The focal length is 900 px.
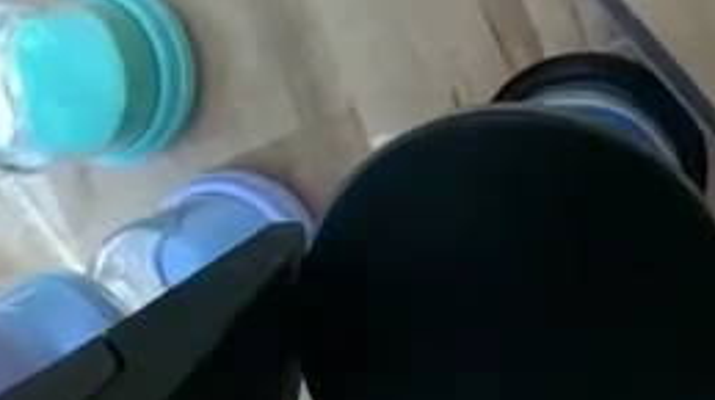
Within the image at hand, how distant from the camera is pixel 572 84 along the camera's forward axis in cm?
17.2

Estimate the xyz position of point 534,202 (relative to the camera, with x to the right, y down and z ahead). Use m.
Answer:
(0.017, 0.000, 0.084)

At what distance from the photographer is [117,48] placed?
0.667 ft

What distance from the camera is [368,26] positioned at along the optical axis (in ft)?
0.659

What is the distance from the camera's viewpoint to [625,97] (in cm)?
17.0

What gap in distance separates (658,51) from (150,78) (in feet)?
0.374

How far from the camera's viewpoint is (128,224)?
23.8cm

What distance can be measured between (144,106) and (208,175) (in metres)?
0.024

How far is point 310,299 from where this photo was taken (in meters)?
0.090

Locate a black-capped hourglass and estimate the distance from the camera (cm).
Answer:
(523, 324), 8.6 cm

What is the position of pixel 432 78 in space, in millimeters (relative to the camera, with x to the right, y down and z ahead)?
(17, -27, 198)

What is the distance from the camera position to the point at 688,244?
82mm

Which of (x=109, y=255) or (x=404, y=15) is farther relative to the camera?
(x=109, y=255)

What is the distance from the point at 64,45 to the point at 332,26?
0.191ft

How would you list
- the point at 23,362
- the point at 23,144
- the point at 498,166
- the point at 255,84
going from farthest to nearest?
the point at 255,84
the point at 23,144
the point at 23,362
the point at 498,166

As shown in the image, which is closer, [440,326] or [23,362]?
[440,326]

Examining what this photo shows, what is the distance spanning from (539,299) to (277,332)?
0.087 feet

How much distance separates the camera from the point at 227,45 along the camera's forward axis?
0.707 feet
